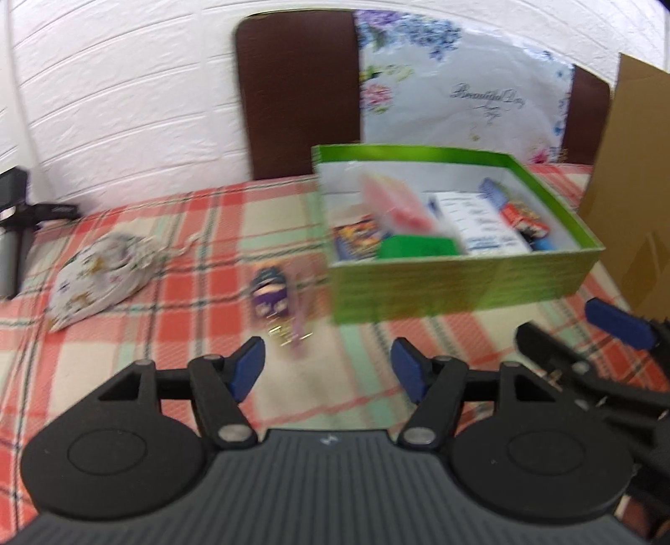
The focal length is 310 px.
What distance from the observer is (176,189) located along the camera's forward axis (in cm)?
42.8

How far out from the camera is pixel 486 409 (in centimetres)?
17.5

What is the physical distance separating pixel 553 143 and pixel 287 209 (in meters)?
0.562

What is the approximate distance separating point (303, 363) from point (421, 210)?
177mm

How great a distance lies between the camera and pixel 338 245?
28.1cm

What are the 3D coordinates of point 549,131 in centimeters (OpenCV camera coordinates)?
(44.6, -27.7, 45.9)

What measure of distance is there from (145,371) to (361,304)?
0.539ft

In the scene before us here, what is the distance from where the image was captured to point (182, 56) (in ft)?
1.000

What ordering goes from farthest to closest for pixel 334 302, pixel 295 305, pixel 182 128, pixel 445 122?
pixel 445 122, pixel 182 128, pixel 295 305, pixel 334 302

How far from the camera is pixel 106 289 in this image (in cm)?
23.9

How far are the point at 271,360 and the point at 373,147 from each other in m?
0.258

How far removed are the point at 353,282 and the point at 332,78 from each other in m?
0.300

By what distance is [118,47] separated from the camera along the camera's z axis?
263 millimetres

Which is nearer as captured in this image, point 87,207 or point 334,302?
point 334,302

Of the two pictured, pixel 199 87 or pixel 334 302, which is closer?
pixel 334 302

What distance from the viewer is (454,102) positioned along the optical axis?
0.404m

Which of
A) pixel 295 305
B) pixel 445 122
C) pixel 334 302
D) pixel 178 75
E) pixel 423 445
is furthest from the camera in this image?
pixel 445 122

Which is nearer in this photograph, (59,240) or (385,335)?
(385,335)

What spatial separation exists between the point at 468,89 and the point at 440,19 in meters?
0.121

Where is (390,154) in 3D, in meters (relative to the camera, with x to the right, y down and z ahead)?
(0.076, -0.136, 0.346)

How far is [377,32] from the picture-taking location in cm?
32.0

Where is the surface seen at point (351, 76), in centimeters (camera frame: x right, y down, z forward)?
(3.4, -25.6, 35.8)

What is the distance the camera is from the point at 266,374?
0.210m
